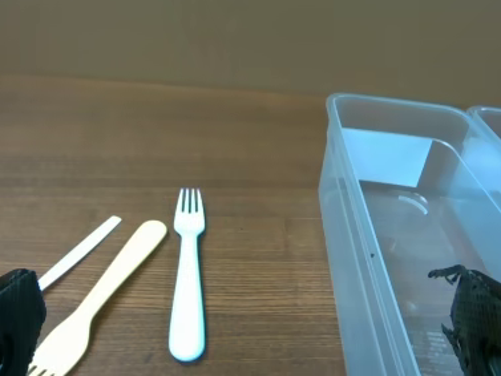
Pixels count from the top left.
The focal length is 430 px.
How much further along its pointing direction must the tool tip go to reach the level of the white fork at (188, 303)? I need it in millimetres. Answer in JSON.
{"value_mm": 142}

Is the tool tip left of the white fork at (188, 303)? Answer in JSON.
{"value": false}

